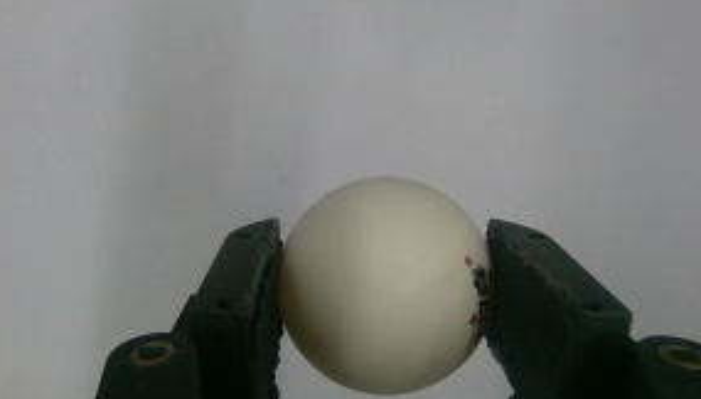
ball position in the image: (382, 286)
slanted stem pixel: not in view
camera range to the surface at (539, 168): 300 mm
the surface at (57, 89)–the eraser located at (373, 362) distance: eraser not found
